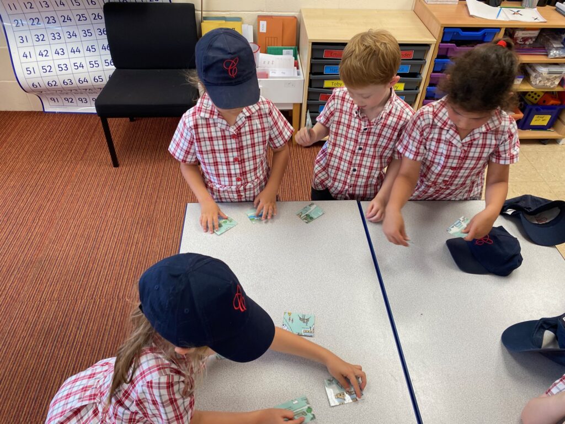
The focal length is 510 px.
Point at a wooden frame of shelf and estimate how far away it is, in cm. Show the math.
Position in the image: (352, 26)
Endpoints: (299, 40), (425, 27)
Apparent size = √((425 - 299)² + (40 - 27)²) = 127 px
Physical size ≈ 64.7 cm
Distance from the camera = focal length × physical size / apparent size = 510 × 64.7 / 127 = 259.8 cm
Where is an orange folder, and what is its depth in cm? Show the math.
Position in the image: (276, 31)
Endpoints: (257, 33), (296, 28)
Apparent size = √((296 - 257)² + (33 - 28)²) = 39 px
Physical size ≈ 21.2 cm
Distance from the camera = focal length × physical size / apparent size = 510 × 21.2 / 39 = 277.2 cm
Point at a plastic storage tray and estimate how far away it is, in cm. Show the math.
Position in the image: (469, 33)
Endpoints: (443, 34), (499, 31)
Apparent size = √((499 - 443)² + (34 - 31)²) = 56 px
Physical size ≈ 27.6 cm
Distance from the camera = focal length × physical size / apparent size = 510 × 27.6 / 56 = 251.4 cm
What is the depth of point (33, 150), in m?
2.83
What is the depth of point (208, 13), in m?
2.77
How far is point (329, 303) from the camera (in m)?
1.48
